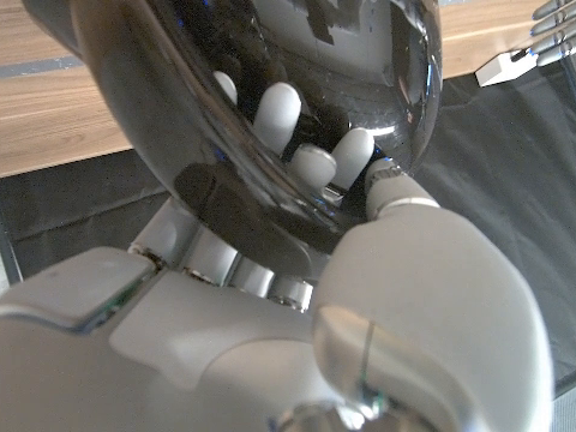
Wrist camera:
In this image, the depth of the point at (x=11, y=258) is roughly 510 mm.
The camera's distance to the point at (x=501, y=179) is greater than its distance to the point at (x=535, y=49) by 403 mm.
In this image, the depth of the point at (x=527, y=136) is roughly 853 mm.
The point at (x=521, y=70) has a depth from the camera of 830 mm.
